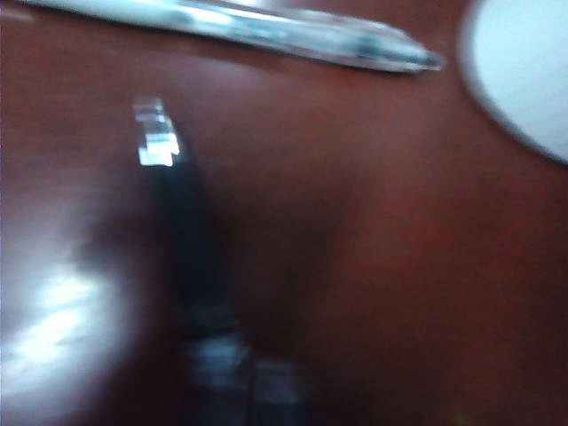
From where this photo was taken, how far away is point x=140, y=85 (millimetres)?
117 millimetres
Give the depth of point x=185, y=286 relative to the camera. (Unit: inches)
4.5 inches
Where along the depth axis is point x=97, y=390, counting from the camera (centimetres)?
10.7 centimetres
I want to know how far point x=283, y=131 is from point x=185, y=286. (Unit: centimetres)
5.5 centimetres
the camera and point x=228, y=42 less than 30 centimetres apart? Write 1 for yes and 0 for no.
1
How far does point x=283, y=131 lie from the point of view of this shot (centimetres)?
12.7 centimetres
